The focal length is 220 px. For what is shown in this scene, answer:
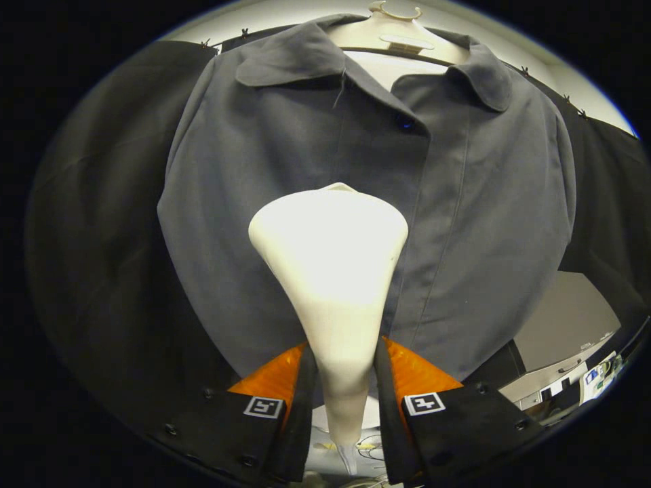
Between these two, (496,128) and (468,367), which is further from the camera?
(468,367)

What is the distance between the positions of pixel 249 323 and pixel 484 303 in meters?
0.256

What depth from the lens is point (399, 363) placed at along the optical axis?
3.74 inches

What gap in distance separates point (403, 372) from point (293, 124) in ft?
0.617

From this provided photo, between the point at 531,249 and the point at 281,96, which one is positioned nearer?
the point at 281,96

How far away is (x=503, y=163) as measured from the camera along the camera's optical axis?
0.444 ft

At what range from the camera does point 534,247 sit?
0.159 m

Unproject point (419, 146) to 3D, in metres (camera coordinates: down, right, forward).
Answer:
(-0.083, 0.066, 0.136)

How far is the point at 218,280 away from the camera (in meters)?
0.188

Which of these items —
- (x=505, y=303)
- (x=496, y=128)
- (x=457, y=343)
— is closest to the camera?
(x=496, y=128)

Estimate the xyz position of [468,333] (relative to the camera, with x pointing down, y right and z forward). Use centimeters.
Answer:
(12.4, 17.1, 20.8)

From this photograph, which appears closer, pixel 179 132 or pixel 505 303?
pixel 179 132

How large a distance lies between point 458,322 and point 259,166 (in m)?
0.264

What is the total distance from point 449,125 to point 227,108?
0.174 meters

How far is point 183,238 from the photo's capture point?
17.3cm

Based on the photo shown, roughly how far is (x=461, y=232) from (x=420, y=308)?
0.094 meters

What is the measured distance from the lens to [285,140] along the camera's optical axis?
0.469ft

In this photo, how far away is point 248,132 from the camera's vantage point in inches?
5.56

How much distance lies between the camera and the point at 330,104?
0.424 feet

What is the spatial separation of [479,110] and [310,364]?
9.62 inches

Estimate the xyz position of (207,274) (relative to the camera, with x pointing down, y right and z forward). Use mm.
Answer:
(31, -111, 186)

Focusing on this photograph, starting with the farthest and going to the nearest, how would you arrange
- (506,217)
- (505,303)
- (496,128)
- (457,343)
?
(457,343), (505,303), (506,217), (496,128)

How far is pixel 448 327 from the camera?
20.7 cm
